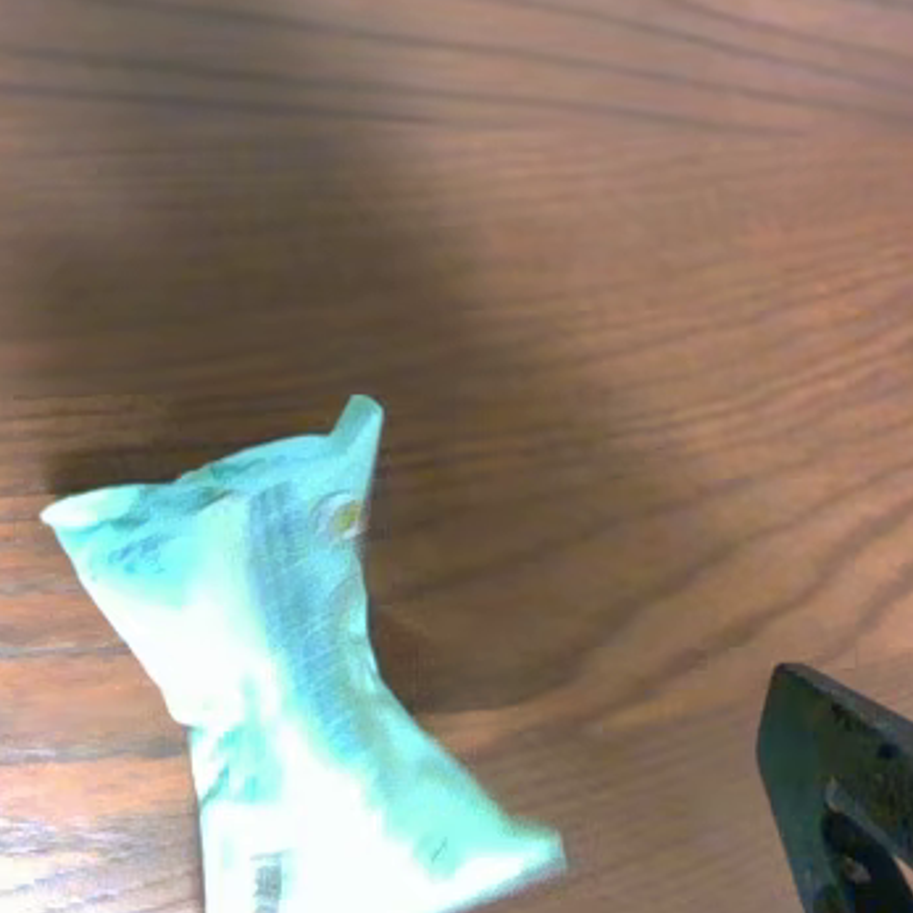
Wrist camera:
Sideways move to line up with the pale green wipes packet, please. Use meters.
0.002 to the right
What's the approach distance from the fingertips to the pale green wipes packet, in meters? Leave out the unit.
0.069
To point my fingers straight at the pale green wipes packet, up or down in my image?
down
